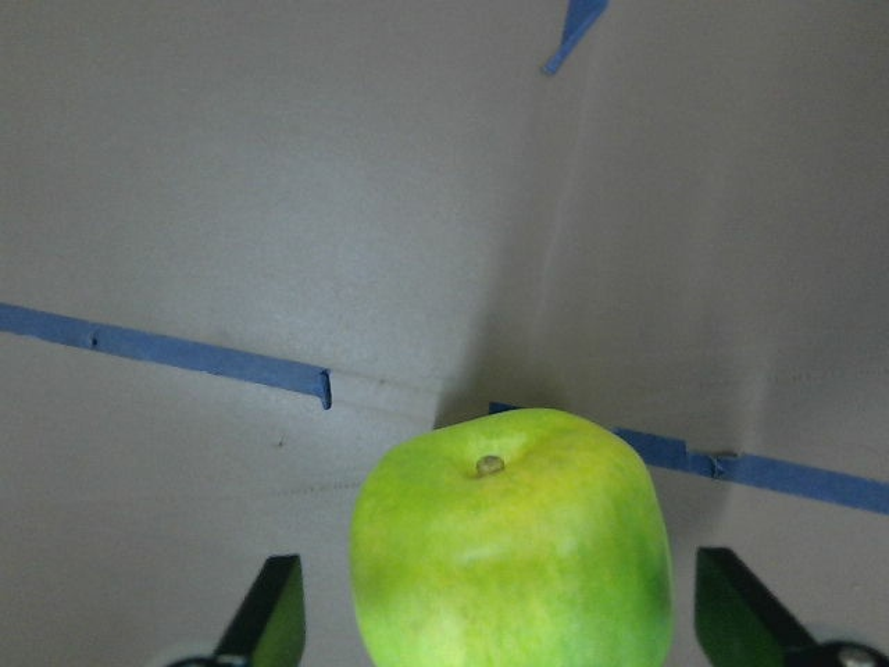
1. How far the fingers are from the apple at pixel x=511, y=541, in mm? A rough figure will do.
31
